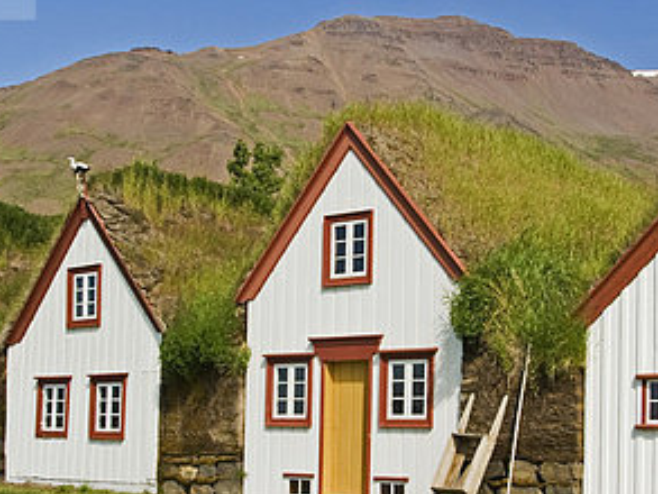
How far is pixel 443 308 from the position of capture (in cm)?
2281

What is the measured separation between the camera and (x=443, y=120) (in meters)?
27.4

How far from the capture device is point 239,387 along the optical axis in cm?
2580

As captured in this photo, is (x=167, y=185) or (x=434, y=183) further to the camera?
(x=167, y=185)

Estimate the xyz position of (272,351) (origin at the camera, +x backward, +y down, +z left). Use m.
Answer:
(-25.41, 1.91, 1.02)

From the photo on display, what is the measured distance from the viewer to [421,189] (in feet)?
79.7

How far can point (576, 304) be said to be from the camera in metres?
20.4

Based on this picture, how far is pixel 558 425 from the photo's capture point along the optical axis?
20302 mm

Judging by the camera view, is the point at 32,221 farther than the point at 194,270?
Yes

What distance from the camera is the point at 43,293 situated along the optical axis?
3097 centimetres

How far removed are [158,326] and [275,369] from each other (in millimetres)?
3289

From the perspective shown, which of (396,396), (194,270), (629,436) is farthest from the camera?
(194,270)

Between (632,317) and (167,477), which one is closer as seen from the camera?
(632,317)

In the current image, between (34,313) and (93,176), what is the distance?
3330 millimetres

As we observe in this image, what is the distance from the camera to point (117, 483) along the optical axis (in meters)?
28.0

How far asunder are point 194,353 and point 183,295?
216 centimetres

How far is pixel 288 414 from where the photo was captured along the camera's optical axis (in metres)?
25.1

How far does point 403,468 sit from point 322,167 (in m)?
5.72

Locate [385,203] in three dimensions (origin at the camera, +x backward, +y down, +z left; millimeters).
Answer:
(-24190, -758, -976)

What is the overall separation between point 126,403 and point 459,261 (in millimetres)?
8838

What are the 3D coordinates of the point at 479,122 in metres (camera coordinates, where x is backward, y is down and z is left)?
(-29.33, -2.62, -3.17)

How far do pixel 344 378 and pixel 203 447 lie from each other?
3.59m

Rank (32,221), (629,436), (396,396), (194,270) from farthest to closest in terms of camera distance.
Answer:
(32,221), (194,270), (396,396), (629,436)
